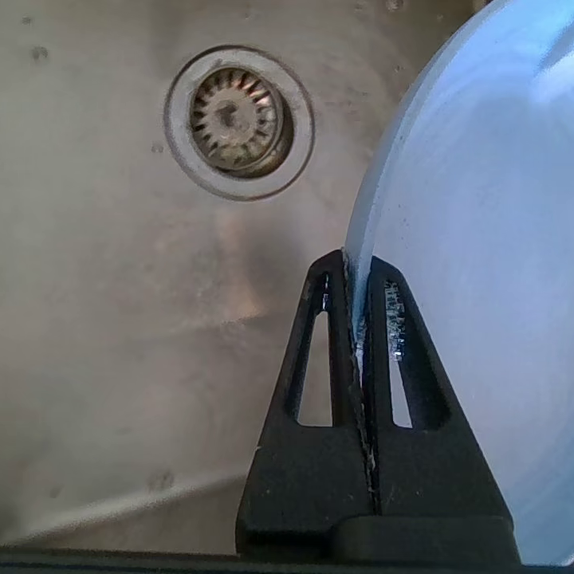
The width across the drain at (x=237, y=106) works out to 11.5 cm.
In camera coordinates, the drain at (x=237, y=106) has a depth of 39.7 cm.
